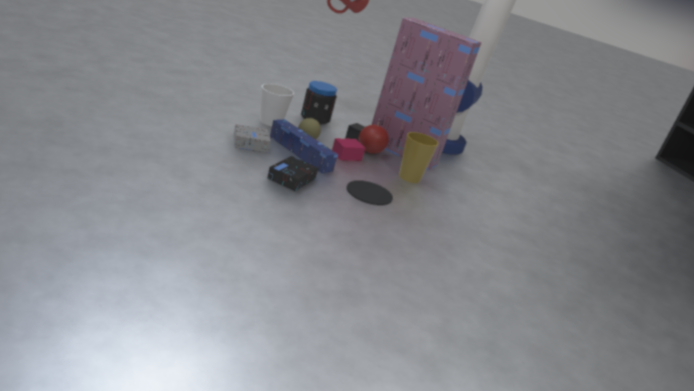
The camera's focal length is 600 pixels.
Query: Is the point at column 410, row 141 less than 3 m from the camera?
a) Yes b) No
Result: a
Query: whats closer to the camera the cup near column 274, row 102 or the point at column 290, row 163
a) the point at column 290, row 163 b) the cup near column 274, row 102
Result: a
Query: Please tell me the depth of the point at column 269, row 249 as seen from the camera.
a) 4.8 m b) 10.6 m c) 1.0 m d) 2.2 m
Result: c
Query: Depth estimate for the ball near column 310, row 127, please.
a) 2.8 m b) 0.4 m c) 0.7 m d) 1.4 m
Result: d
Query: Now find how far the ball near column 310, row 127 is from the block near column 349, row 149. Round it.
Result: 0.1 m
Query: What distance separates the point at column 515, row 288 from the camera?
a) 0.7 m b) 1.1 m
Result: b
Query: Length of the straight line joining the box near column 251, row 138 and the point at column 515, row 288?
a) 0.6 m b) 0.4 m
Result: a
